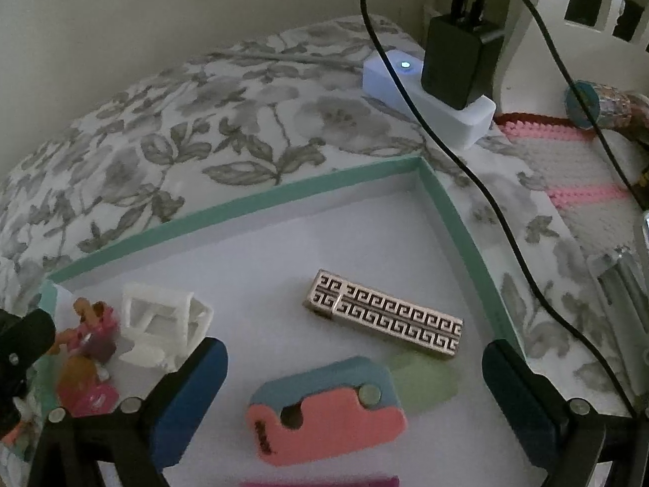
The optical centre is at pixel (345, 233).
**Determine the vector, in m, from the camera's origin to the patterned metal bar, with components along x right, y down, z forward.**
-0.008, 0.024, 0.154

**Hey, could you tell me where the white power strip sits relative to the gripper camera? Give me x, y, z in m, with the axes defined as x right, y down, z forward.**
0.081, -0.091, 0.211

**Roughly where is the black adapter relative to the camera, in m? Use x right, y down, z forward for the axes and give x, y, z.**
0.073, -0.129, 0.165

